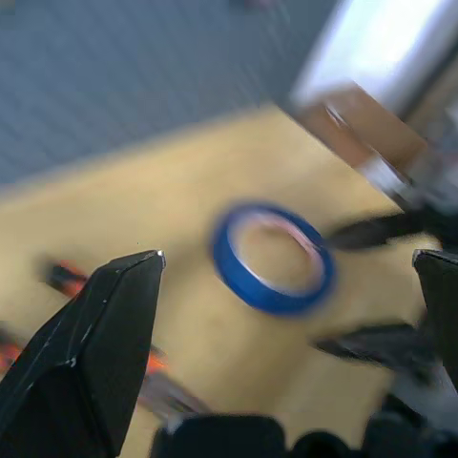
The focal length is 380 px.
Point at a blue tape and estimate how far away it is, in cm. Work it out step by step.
Location: (273, 301)
Edge pixels: (225, 214), (319, 302)
Size in pixels = sqrt((319 - 225)^2 + (302 - 214)^2) = 129 px
Actual size: about 10.8 cm
Depth = focal length * actual size / size in pixels = 380 * 10.8 / 129 = 31.8 cm
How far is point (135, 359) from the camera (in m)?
0.082
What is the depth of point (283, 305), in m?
0.291
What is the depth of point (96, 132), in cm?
26.6
